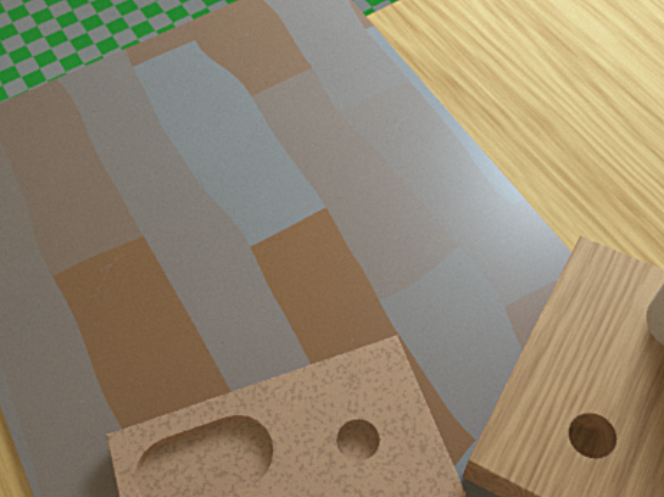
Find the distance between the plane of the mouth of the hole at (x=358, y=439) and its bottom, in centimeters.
~0.7 centimeters.
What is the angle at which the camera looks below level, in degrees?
~58 degrees.
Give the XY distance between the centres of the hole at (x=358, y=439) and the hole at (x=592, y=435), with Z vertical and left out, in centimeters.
~10.1 centimeters.
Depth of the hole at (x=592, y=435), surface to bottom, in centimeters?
~1.9 centimeters.
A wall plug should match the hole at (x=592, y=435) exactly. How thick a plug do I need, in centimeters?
~2.0 centimeters.
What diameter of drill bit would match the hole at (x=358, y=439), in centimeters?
~2.0 centimeters.
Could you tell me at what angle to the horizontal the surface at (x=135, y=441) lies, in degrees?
~0 degrees.
